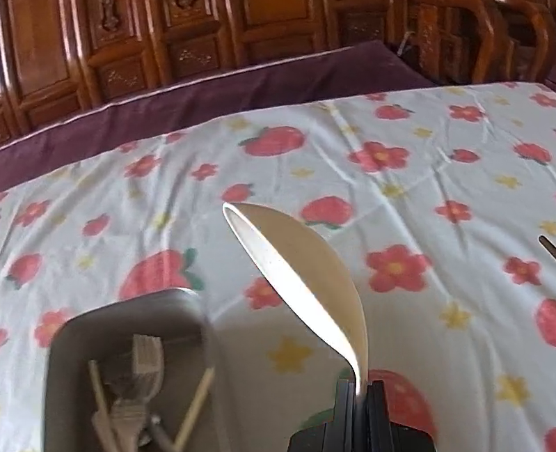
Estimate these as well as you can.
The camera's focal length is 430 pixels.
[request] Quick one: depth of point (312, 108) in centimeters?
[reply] Its depth is about 60.7 cm.
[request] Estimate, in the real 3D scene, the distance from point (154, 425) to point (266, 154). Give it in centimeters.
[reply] Best guess: 35.0 cm.
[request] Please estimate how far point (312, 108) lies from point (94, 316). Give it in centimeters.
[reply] 43.2 cm
